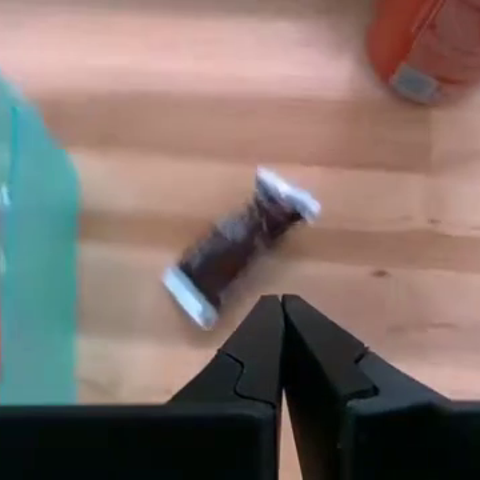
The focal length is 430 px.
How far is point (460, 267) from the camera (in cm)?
19.9
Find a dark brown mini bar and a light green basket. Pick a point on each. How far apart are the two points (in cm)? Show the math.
Dark brown mini bar: pixel (239, 247), depth ≈ 19.5 cm
Light green basket: pixel (38, 240), depth ≈ 19.9 cm
Difference in the image plane ≈ 9.3 cm
Depth difference = 19.9 - 19.5 = 0.4 cm
Distance = √(difference in the image plane² + depth difference²) = √(9.3² + 0.4²) = 9.3 cm
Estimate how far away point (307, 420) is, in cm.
7.8
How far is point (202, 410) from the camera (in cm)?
3.5
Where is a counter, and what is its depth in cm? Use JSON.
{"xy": [450, 267], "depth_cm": 19.9}
